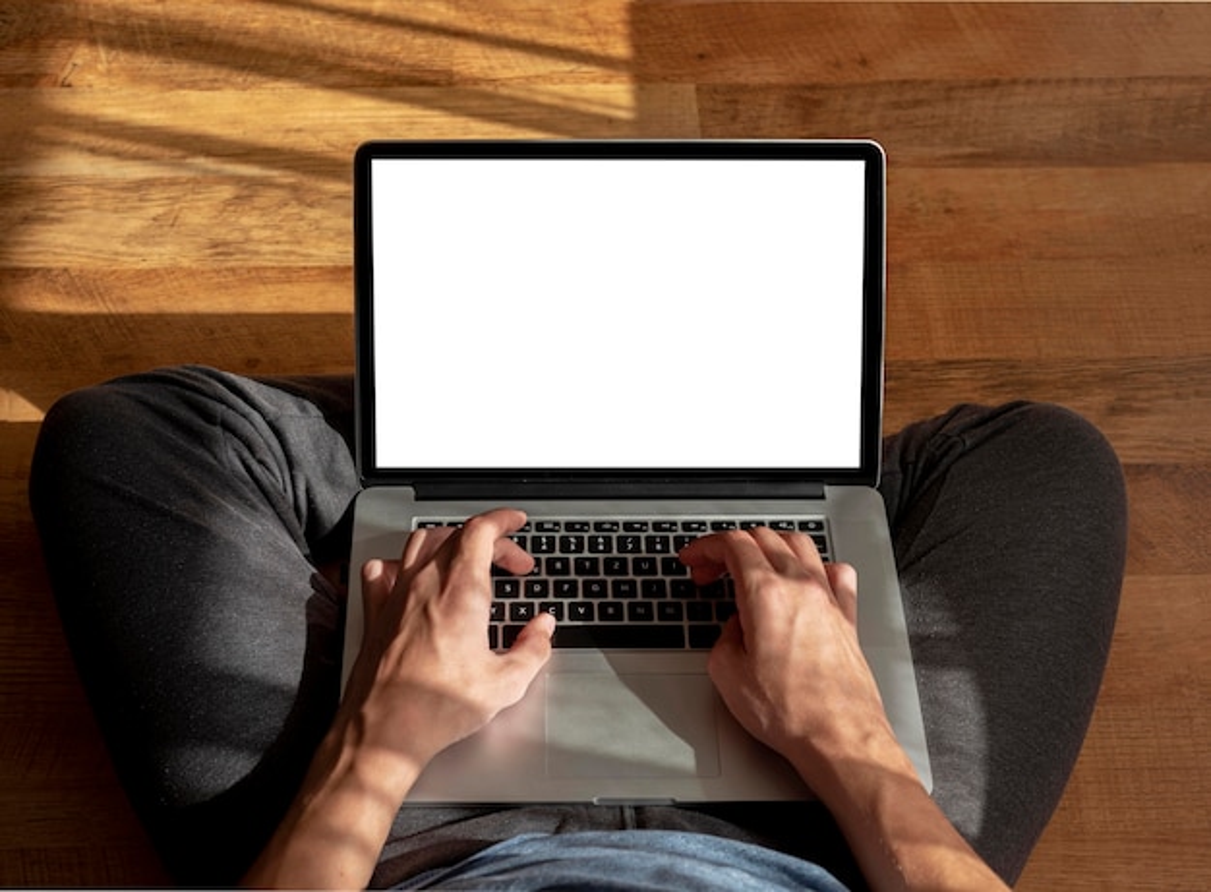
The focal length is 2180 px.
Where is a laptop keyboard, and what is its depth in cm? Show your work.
Location: (621, 583)
Opposite edges: (494, 591), (830, 556)
Size in pixels = sqrt((830 - 494)**2 + (591 - 556)**2) = 338 px
Actual size ~ 22.4 cm
Distance from the camera = focal length * actual size / size in pixels = 2180 * 22.4 / 338 = 144.5 cm
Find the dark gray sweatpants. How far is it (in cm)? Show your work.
Location: (264, 624)
Opposite edges: (55, 593), (1107, 631)
Size in pixels = sqrt((1107 - 55)**2 + (631 - 593)**2) = 1053 px
Actual size ~ 69.8 cm
Distance from the camera = focal length * actual size / size in pixels = 2180 * 69.8 / 1053 = 144.5 cm
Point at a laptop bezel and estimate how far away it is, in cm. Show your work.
Location: (627, 476)
Opposite edges: (356, 341), (883, 329)
Size in pixels = sqrt((883 - 356)**2 + (341 - 329)**2) = 527 px
Actual size ~ 35.4 cm
Distance from the camera = focal length * actual size / size in pixels = 2180 * 35.4 / 527 = 146.4 cm
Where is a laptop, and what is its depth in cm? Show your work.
Location: (623, 426)
Opposite edges: (594, 142), (664, 798)
Size in pixels = sqrt((664 - 594)**2 + (798 - 142)**2) = 660 px
Actual size ~ 44.0 cm
Distance from the camera = focal length * actual size / size in pixels = 2180 * 44.0 / 660 = 145.3 cm
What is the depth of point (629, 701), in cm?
139.7
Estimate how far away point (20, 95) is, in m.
1.93
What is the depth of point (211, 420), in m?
1.50
